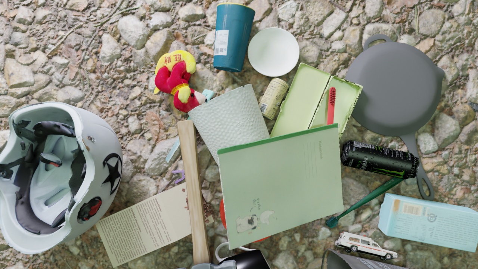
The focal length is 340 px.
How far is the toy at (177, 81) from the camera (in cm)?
69.6
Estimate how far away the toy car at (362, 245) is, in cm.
68.2
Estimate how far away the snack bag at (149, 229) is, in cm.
68.5
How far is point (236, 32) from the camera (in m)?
0.648
